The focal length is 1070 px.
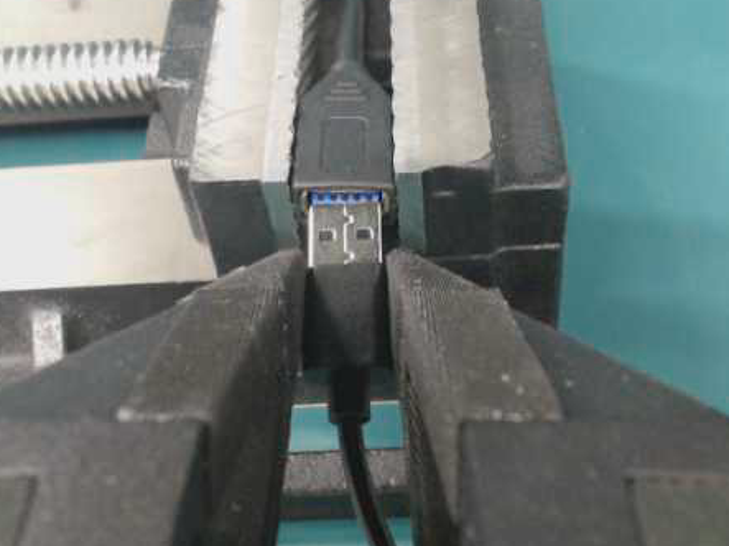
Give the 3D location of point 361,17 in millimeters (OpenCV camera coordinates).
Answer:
(-1, -59, 245)

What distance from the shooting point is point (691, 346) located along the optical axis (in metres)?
0.229

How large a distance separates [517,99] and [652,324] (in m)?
0.059

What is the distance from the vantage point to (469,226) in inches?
7.99

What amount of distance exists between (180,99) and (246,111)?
29 mm

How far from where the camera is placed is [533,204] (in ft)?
0.659

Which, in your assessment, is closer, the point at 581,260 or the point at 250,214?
the point at 250,214

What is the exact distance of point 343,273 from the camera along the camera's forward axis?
6.51 inches

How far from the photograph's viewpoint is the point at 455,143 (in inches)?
7.70

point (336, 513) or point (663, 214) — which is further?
point (663, 214)

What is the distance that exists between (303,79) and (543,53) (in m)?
0.051

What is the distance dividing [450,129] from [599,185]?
0.083 m

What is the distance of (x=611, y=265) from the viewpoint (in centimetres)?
24.9

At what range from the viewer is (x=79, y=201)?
237 millimetres

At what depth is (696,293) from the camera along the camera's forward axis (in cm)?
24.0

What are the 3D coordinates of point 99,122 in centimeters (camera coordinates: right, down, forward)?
(-7.5, -4.3, 30.4)

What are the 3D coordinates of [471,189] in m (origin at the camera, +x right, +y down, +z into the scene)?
(0.020, -0.015, 0.196)

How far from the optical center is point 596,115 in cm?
29.0

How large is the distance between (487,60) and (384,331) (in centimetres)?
8.5

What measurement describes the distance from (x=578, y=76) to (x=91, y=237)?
0.488ft

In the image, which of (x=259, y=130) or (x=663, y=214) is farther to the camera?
(x=663, y=214)
